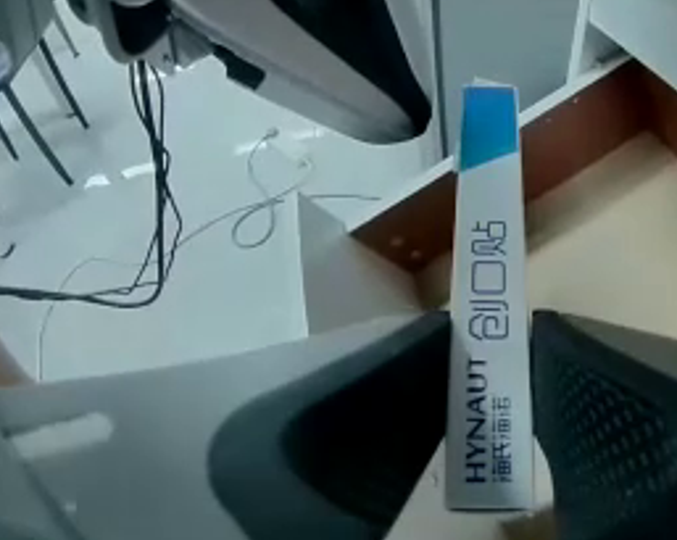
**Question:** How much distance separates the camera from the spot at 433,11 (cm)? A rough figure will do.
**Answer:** 53 cm

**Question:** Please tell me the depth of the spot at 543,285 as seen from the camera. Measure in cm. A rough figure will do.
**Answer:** 31 cm

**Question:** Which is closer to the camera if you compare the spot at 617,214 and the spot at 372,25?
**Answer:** The spot at 372,25

